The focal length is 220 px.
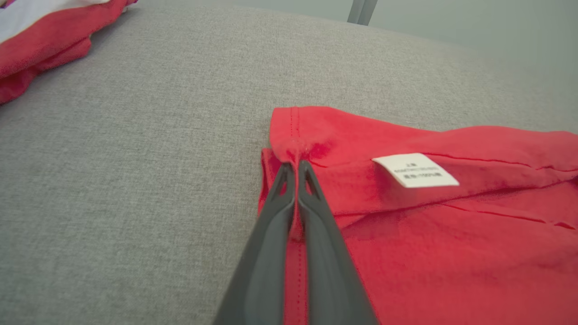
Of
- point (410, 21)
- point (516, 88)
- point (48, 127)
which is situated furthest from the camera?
point (410, 21)

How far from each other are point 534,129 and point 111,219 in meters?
0.372

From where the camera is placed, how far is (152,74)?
0.594 ft

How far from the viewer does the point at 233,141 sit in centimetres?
15.2

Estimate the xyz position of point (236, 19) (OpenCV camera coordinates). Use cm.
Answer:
(-6.4, -17.0, 27.1)

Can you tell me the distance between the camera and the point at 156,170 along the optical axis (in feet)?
0.435

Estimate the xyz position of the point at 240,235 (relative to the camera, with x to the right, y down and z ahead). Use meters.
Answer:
(-0.026, 0.043, 0.120)

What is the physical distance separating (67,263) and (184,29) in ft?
0.761

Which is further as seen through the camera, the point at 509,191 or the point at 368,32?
the point at 368,32

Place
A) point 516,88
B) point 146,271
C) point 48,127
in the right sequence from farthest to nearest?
point 516,88 → point 48,127 → point 146,271

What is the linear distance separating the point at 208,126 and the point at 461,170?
0.183 m

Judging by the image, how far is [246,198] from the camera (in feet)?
0.430

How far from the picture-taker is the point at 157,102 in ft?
0.536

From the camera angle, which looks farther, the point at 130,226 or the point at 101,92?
the point at 101,92

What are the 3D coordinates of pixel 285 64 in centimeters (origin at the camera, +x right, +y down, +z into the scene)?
(-0.3, -9.0, 21.7)

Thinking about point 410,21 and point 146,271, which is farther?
point 410,21

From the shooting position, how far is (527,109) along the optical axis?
0.789 feet

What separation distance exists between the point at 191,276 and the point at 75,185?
86mm

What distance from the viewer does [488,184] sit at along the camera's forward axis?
0.152 m

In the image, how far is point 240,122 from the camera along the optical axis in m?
0.163

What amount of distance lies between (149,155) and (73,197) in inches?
1.74

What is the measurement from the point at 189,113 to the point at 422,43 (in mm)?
334

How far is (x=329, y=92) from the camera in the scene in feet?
0.655
